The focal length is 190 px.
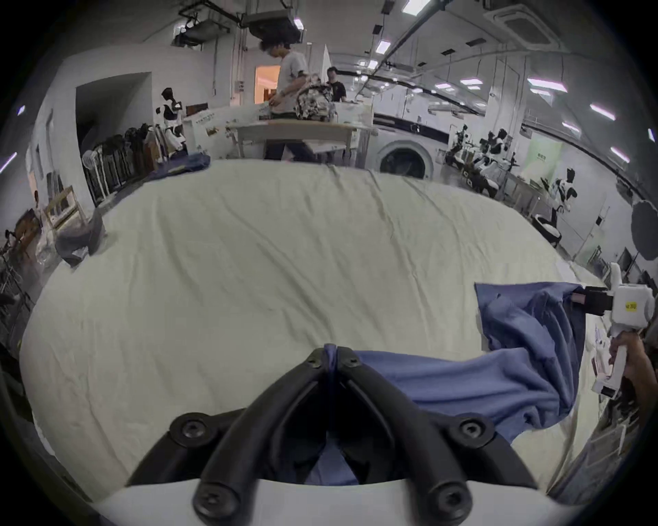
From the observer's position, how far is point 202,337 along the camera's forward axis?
0.195 metres

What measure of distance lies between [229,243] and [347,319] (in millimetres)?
239

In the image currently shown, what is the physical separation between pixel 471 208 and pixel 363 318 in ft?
2.235

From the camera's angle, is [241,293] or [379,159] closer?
[241,293]

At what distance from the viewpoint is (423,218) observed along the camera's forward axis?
0.474 m

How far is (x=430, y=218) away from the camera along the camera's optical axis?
1.569 feet

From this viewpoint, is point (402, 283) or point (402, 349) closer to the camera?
point (402, 349)

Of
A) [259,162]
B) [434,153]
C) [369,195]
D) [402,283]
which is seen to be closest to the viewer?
[402,283]

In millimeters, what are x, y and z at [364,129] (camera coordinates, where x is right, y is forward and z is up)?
(210, 967, 793)

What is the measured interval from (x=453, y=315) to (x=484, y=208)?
0.685 meters

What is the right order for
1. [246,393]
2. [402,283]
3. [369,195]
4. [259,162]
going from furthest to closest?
1. [259,162]
2. [369,195]
3. [402,283]
4. [246,393]

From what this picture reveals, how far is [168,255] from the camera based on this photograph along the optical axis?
0.274 meters

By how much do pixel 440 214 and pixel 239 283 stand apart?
545 millimetres

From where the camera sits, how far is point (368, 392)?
2.72 inches

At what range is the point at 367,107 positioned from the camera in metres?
0.970

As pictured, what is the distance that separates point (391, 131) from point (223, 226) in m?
1.221

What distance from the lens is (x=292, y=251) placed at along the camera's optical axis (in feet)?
1.059

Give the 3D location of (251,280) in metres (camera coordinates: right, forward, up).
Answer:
(-0.112, 0.267, -0.024)

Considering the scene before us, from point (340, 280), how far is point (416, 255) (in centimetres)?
17.1

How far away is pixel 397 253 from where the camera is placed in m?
0.352

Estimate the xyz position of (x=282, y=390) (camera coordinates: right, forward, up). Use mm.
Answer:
(-20, 70, -54)

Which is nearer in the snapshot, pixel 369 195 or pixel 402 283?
pixel 402 283

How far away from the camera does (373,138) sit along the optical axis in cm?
109.7
